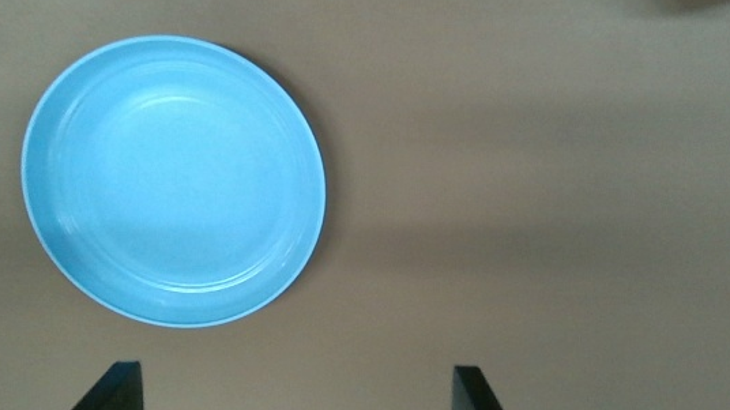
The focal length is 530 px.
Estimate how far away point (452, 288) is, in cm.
38.8
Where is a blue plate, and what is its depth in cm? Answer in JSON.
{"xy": [175, 176], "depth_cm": 36.0}
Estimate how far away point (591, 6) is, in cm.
33.6
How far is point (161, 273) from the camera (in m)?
0.379
